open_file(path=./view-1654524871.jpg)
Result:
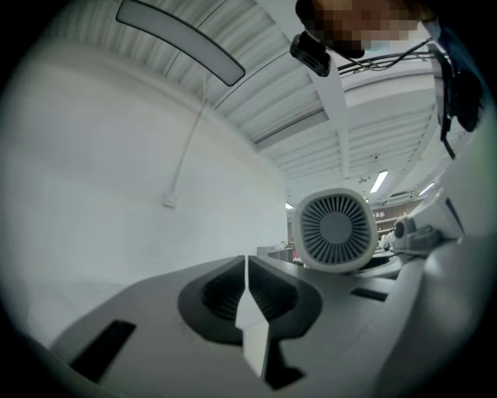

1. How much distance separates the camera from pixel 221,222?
about 3.4 ft
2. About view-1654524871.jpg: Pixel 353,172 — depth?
about 7.2 ft
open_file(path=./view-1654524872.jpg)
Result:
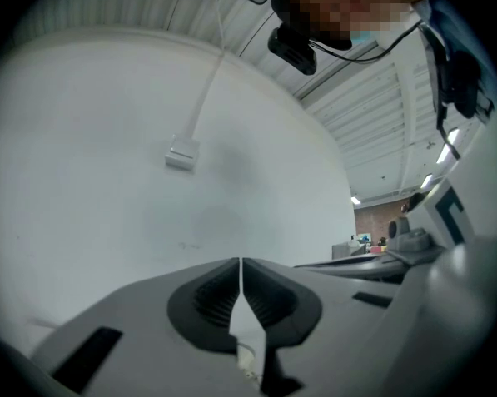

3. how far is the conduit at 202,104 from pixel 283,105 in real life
about 2.6 ft
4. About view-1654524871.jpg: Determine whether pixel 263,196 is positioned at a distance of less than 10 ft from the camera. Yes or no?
yes
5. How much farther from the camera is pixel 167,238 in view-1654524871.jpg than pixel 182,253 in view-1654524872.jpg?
1.2 ft
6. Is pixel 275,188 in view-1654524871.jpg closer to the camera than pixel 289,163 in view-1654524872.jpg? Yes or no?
no
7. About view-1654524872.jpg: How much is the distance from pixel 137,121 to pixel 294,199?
about 2.4 ft
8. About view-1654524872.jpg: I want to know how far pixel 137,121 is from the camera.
about 0.9 ft
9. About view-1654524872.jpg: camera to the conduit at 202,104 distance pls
about 1.5 ft
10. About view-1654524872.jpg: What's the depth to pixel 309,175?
about 2.6 ft
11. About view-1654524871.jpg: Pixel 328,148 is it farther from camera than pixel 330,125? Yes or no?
yes
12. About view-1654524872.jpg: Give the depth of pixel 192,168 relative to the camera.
about 1.2 ft
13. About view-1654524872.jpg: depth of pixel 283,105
about 3.0 ft
